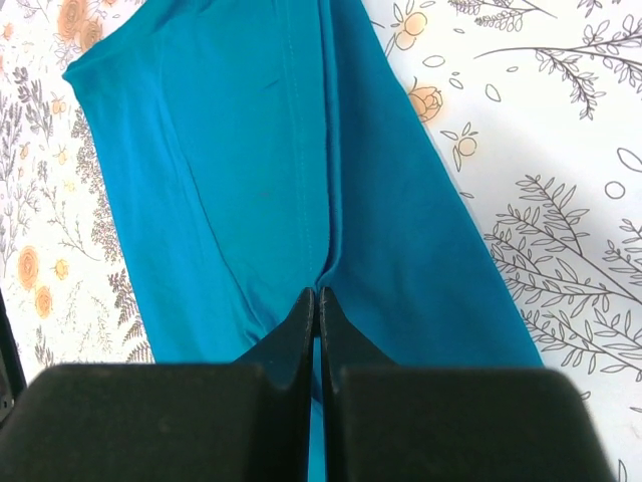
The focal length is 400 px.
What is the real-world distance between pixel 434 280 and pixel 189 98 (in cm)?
17.5

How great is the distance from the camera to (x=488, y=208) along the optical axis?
160 millimetres

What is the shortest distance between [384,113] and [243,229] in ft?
0.289

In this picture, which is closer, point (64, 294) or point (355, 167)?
point (355, 167)

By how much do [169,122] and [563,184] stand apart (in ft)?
0.699

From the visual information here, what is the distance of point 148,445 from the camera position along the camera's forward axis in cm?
3.0

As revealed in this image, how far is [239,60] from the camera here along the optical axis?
0.214 meters

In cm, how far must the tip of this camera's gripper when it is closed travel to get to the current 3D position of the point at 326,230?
3.4

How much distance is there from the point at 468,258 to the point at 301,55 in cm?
12.1

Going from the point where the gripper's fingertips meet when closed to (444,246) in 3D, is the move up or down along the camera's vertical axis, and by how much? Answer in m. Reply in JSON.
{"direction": "up", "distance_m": 0.019}

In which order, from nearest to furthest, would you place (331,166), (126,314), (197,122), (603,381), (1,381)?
(603,381)
(331,166)
(197,122)
(126,314)
(1,381)

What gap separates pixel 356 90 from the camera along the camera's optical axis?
17.8cm

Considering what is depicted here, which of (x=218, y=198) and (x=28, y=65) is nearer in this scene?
(x=218, y=198)

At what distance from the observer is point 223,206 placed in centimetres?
20.9

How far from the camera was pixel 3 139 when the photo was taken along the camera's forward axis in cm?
38.4

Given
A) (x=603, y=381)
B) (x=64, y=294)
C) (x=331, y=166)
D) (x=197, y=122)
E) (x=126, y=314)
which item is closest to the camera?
(x=603, y=381)

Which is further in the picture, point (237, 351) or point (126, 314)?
point (126, 314)

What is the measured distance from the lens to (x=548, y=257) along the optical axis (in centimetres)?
14.9

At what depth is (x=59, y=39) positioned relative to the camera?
1.109 ft

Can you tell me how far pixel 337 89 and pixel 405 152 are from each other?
43mm

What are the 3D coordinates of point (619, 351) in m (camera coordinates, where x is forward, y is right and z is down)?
(0.137, 0.105, 0.037)

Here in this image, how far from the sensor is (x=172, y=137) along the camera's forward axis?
9.35 inches

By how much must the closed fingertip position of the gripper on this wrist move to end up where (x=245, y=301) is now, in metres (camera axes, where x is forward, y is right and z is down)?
(0.046, -0.036, 0.009)

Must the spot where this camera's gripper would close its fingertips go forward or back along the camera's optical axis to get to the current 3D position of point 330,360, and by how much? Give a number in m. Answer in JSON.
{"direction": "back", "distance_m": 0.068}

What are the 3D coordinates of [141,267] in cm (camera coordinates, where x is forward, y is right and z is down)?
(24.2, -11.1, 1.4)

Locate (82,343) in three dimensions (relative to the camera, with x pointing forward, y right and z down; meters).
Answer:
(0.300, -0.184, 0.076)

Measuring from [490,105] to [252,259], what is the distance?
0.127m
